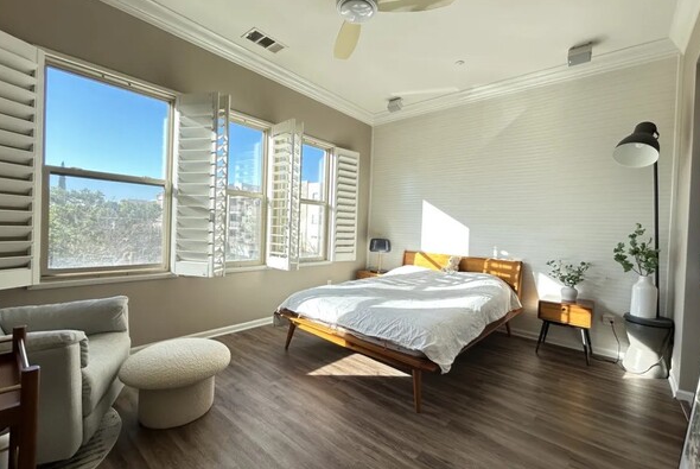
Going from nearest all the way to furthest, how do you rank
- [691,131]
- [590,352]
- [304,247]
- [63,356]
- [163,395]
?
[63,356] → [163,395] → [691,131] → [590,352] → [304,247]

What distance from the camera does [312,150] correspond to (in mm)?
4554

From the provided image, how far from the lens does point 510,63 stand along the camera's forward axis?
332 cm

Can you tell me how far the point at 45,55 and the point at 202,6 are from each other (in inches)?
48.8

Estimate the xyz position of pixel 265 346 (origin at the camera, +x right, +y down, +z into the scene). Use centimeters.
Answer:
(-88, 117, 323)

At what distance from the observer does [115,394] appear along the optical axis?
2.06m

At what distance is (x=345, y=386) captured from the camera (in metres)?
2.45

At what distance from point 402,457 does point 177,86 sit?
12.0ft

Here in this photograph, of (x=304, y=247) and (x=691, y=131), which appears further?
(x=304, y=247)

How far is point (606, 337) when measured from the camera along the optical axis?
308cm

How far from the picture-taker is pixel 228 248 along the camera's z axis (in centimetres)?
365

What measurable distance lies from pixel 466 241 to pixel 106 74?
13.8 feet

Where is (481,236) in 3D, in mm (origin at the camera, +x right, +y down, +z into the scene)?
(1766, 30, 4003)

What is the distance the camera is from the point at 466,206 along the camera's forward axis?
13.6 ft

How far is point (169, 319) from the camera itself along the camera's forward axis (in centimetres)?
309

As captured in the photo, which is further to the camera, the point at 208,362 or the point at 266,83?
the point at 266,83

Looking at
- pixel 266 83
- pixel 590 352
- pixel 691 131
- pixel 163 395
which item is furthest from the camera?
pixel 266 83

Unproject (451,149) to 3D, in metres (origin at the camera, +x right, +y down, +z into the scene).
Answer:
(1.46, -1.22, 4.30)

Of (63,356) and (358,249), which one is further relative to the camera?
(358,249)

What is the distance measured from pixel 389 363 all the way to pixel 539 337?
2.10 metres

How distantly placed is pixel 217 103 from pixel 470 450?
11.2ft

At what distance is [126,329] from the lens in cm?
230

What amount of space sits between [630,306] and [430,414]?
2365mm
